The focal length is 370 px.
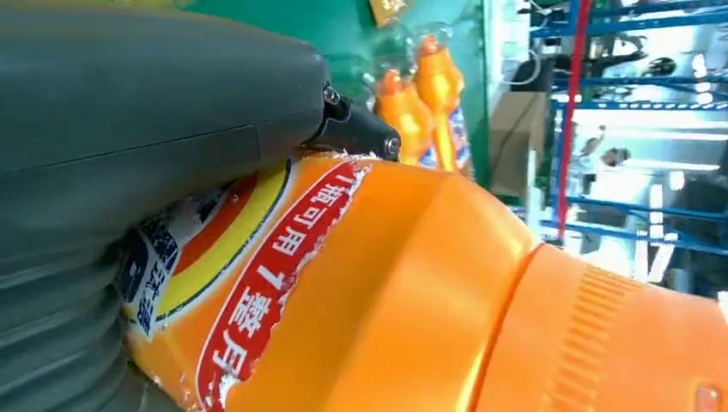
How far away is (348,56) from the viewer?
1.367 ft
